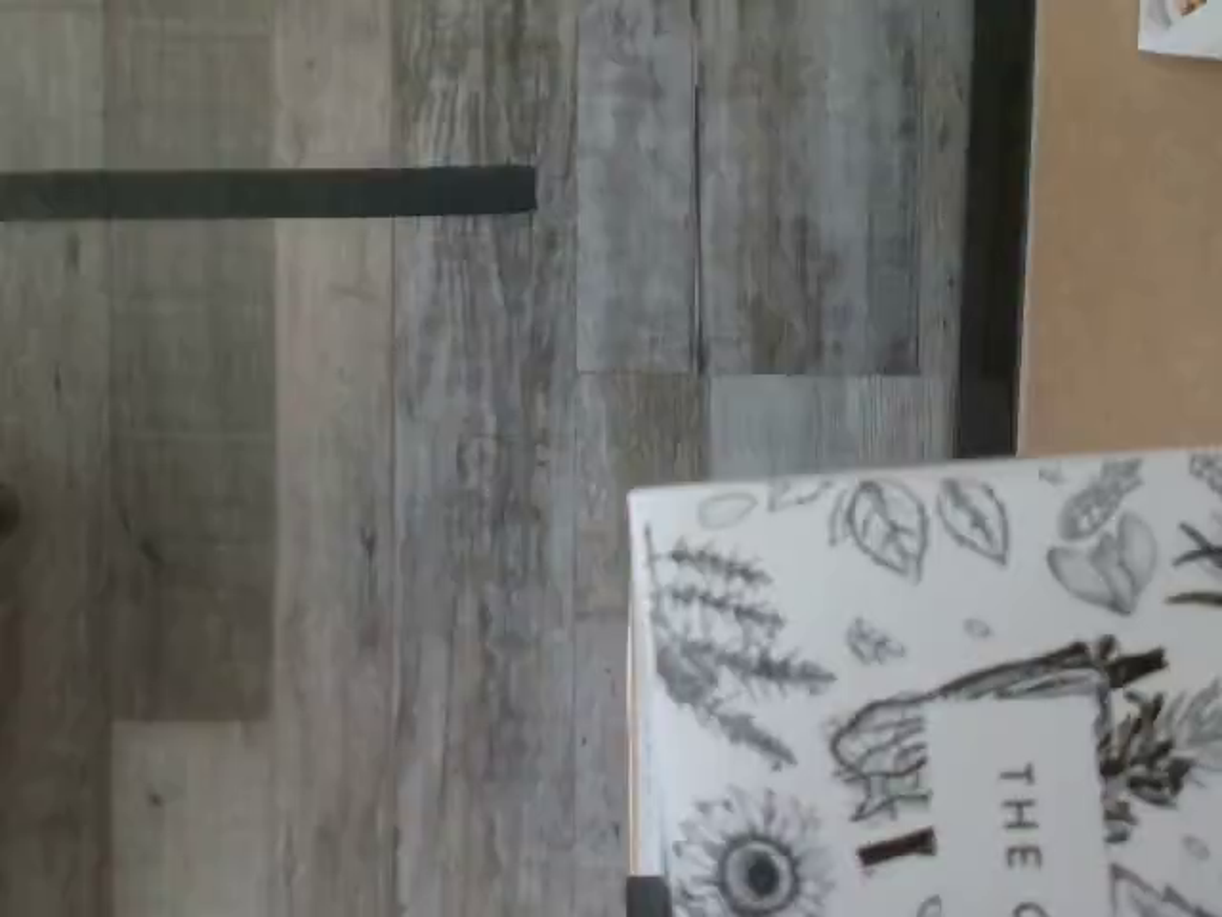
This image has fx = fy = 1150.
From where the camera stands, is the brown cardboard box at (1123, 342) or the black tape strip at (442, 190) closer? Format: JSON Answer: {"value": "brown cardboard box"}
